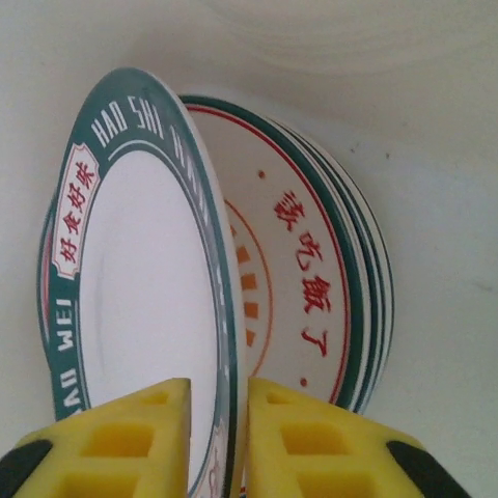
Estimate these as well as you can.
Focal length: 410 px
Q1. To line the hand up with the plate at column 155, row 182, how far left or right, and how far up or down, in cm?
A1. left 2.2 cm, up 3.1 cm

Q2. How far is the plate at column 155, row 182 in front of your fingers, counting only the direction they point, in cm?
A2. 6.7 cm

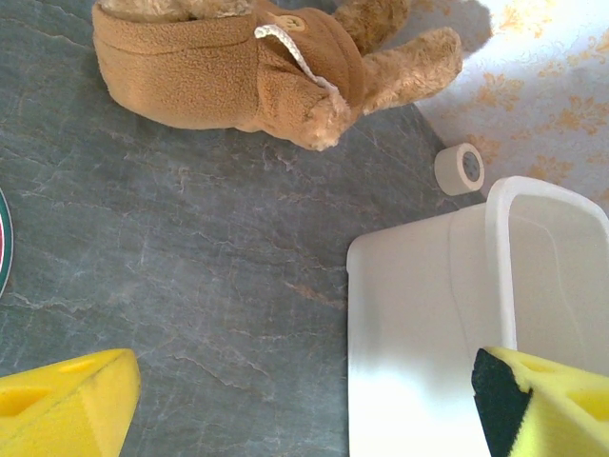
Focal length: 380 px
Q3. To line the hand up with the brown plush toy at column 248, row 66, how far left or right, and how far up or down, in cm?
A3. left 3.9 cm, up 6.1 cm

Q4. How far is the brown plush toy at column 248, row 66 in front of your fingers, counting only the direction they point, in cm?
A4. 20.9 cm

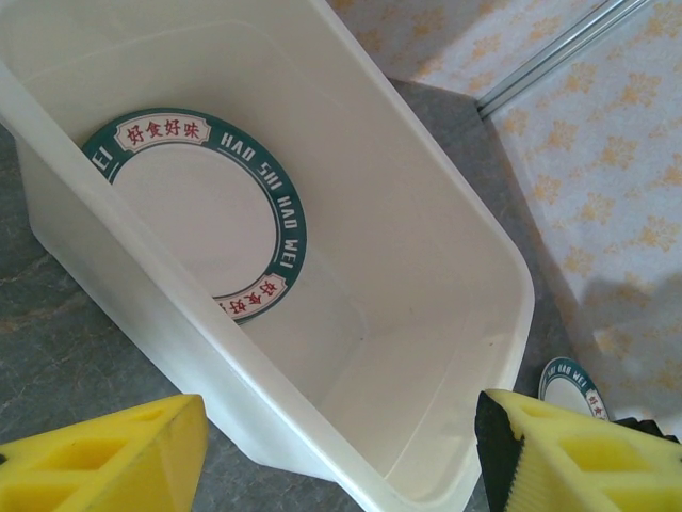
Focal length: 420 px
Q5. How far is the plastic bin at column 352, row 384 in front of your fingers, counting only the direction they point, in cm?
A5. 23.0 cm

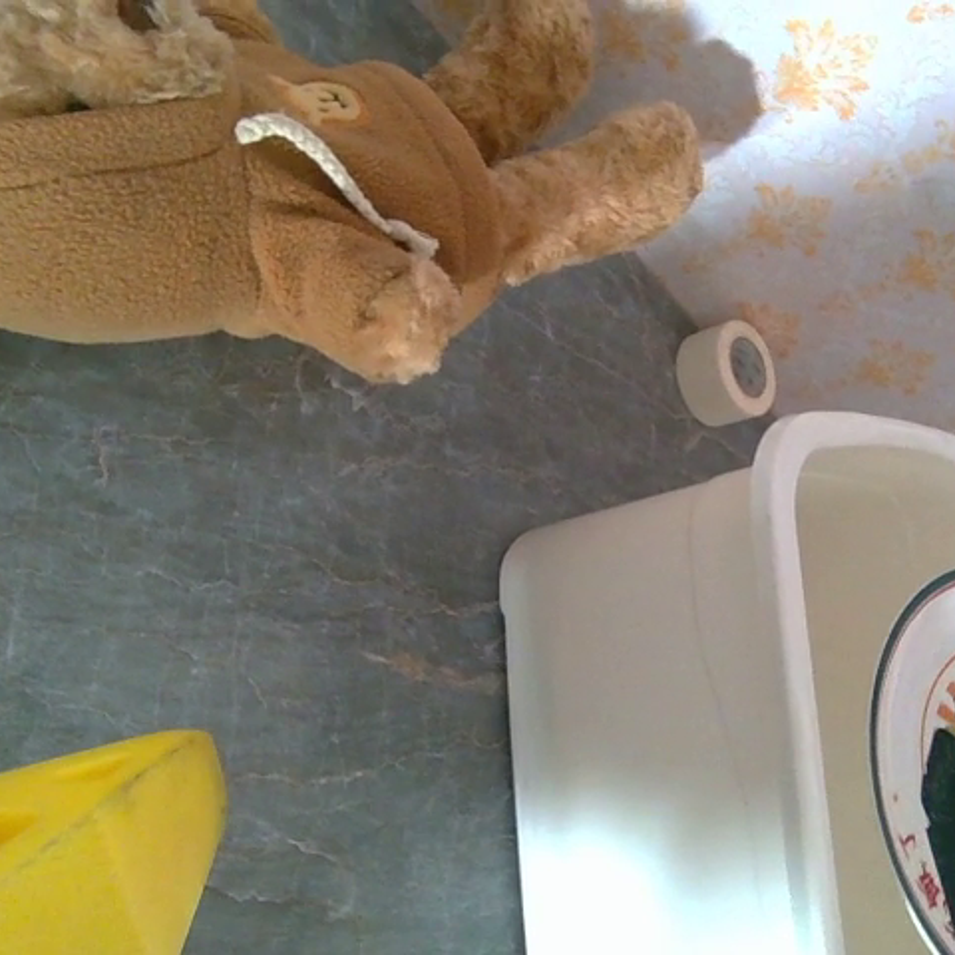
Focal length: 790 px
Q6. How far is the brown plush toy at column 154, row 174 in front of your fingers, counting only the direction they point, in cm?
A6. 17.0 cm

